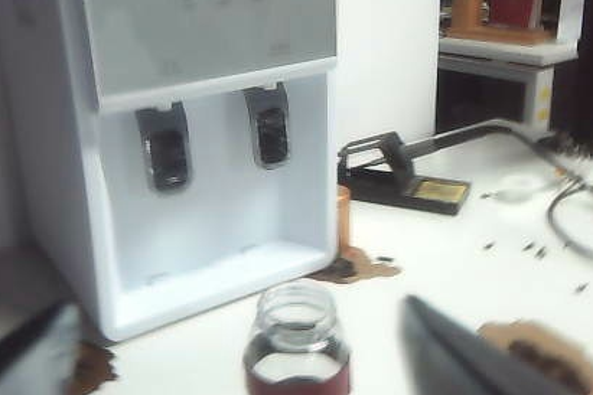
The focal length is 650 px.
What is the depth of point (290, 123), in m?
0.615
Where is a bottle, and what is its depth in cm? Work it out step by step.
Pixel: (296, 356)
Edge pixels: (247, 382), (349, 382)
Size in the image = 349 − 247 = 102 px
Actual size ≈ 6.0 cm
Distance = focal length × actual size ÷ size in the image = 650 × 6.0 ÷ 102 = 38.2 cm
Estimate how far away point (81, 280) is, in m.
0.604
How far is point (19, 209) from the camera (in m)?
0.781
